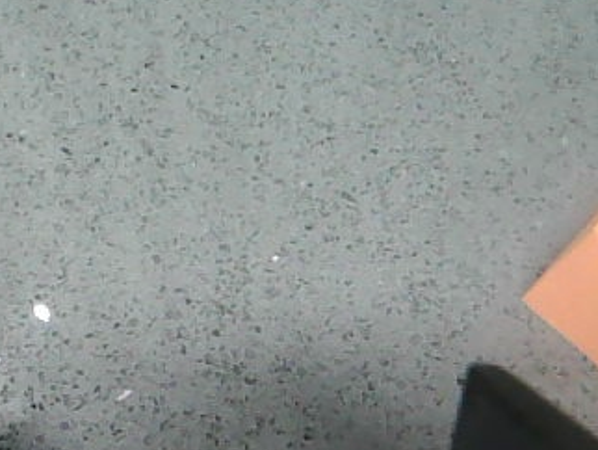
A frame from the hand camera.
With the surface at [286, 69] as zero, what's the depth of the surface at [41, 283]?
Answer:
approx. -4.9 centimetres
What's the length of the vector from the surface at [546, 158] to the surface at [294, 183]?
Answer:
approx. 9.6 centimetres
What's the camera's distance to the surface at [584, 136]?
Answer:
approx. 36.6 centimetres
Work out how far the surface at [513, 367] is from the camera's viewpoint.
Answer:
approx. 32.4 centimetres
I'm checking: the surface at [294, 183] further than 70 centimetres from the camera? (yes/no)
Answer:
no
